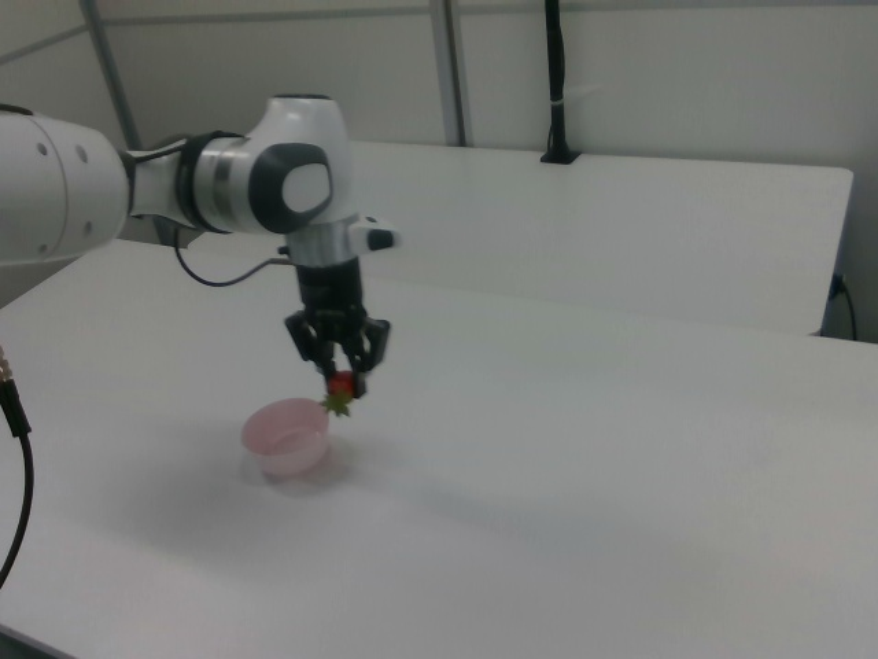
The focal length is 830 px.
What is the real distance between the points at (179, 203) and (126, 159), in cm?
7.3
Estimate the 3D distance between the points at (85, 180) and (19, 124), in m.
0.058
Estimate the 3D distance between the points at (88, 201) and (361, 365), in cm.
43.2
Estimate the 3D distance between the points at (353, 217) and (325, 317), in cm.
13.0
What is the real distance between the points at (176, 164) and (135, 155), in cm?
4.5
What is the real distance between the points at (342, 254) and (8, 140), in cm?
39.8
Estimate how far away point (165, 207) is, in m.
0.852
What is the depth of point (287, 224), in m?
0.836
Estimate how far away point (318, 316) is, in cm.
98.9
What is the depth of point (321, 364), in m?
1.016
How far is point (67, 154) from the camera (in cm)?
61.0
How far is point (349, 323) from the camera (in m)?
0.972
